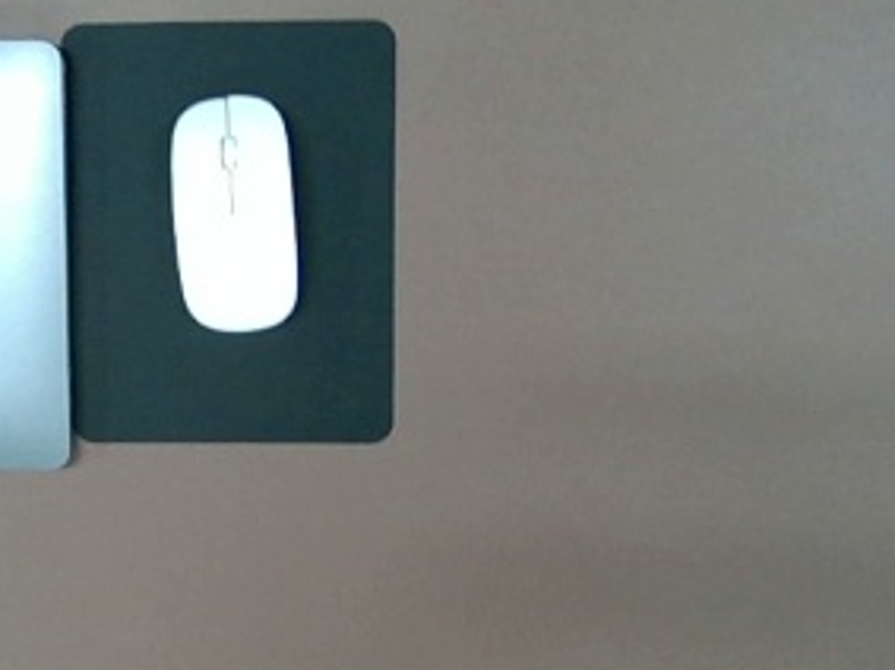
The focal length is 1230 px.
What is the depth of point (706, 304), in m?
0.608
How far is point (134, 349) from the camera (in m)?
0.621
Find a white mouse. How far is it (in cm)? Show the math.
Position in the image: (232, 153)
Edge pixels: (225, 95), (242, 329)
Apparent span = sqrt((242 - 225)^2 + (329 - 95)^2) = 235 px
Real span ≈ 11.3 cm
Depth = focal length * real span / apparent span = 1230 * 11.3 / 235 = 59.1 cm
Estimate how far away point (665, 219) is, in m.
0.602
